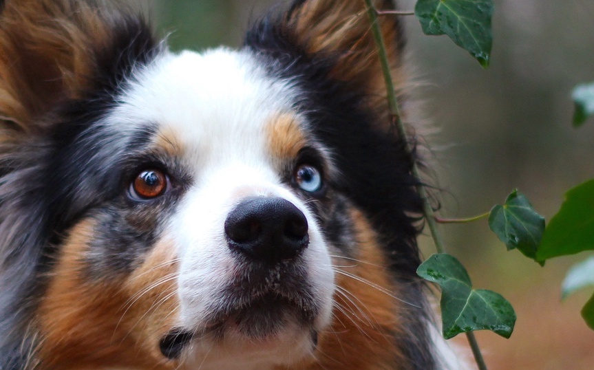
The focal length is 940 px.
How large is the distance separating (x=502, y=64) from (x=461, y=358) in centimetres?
560

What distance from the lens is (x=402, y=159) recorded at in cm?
263

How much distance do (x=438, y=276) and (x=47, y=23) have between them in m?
1.41

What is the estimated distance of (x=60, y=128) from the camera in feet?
8.74

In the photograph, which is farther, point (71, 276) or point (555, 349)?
point (555, 349)

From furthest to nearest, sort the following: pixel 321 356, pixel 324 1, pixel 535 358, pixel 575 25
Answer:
pixel 535 358 → pixel 575 25 → pixel 324 1 → pixel 321 356

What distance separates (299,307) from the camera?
2122 millimetres

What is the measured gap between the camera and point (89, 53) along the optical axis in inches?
106

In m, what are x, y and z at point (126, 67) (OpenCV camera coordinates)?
(-0.49, -0.33, 2.72)

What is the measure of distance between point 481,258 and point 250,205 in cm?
844

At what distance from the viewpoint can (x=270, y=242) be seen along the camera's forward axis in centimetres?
206

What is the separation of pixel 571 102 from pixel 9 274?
261 inches

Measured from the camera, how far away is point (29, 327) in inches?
97.0

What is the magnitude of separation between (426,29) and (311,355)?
819mm

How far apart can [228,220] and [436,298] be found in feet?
2.93

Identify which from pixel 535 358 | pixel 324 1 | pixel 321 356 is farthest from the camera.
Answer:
pixel 535 358

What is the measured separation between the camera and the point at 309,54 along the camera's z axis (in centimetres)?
284

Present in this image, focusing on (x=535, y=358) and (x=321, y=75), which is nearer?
(x=321, y=75)

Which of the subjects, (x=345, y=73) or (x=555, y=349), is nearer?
(x=345, y=73)

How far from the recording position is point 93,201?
8.17ft

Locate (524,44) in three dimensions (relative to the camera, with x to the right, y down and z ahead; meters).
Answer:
(1.85, -1.14, 7.96)

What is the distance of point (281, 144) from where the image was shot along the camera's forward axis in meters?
2.47

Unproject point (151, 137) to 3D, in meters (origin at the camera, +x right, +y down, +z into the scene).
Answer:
(-0.38, -0.12, 2.46)
